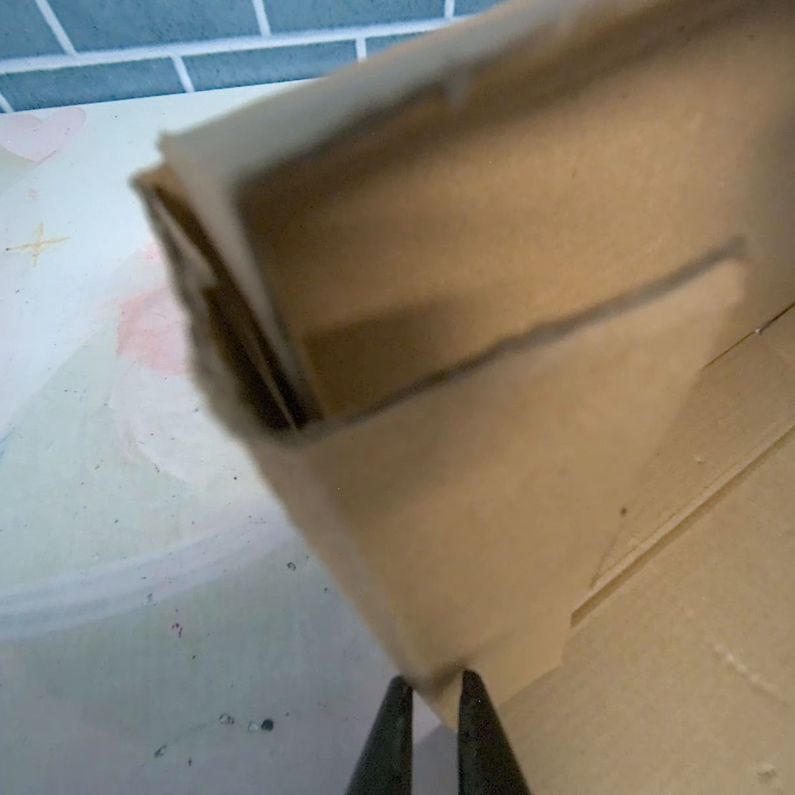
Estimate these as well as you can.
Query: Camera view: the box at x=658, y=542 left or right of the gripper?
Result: Right
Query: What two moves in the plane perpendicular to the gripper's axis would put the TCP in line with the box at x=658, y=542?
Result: Right by 8.7 cm, then down by 2.1 cm
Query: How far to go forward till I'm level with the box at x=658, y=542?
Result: 7.0 cm
